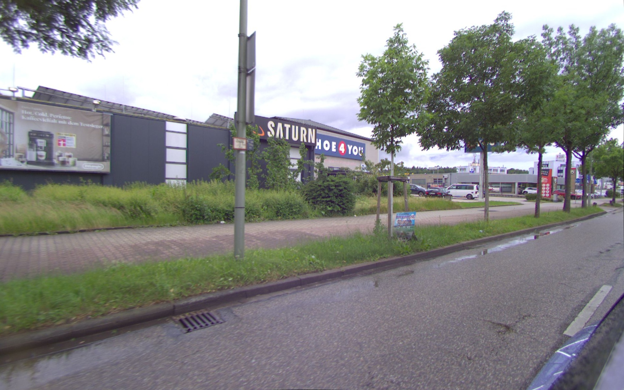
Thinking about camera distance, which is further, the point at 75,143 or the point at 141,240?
the point at 75,143

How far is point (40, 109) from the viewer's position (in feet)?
53.0

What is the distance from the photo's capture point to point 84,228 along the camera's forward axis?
8.89 metres

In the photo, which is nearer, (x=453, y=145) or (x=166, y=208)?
(x=166, y=208)

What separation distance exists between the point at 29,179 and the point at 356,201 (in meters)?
16.5

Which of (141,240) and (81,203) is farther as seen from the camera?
(81,203)

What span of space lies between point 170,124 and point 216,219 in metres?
12.3

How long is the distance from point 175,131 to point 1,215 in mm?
13540

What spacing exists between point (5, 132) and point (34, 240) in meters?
12.0

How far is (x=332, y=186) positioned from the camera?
1524 centimetres

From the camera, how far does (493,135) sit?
11023 millimetres

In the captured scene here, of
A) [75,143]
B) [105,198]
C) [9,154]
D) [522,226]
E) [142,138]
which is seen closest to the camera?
[105,198]

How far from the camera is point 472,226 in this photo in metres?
11.8

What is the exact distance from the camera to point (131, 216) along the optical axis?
10084 mm

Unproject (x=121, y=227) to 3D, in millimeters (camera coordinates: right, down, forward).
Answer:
(-5429, 1013, 9369)

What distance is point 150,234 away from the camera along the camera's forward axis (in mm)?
8714

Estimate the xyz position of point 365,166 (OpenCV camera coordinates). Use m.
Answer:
(5.02, -2.08, 28.02)

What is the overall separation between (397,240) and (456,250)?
6.93 feet

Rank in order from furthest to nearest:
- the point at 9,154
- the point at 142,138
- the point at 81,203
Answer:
the point at 142,138, the point at 9,154, the point at 81,203

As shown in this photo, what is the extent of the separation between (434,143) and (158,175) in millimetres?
16208

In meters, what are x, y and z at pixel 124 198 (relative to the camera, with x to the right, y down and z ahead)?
(-5.86, 0.23, 10.34)

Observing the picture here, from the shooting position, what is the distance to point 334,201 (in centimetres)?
1530

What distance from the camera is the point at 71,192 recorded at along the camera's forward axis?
1089cm
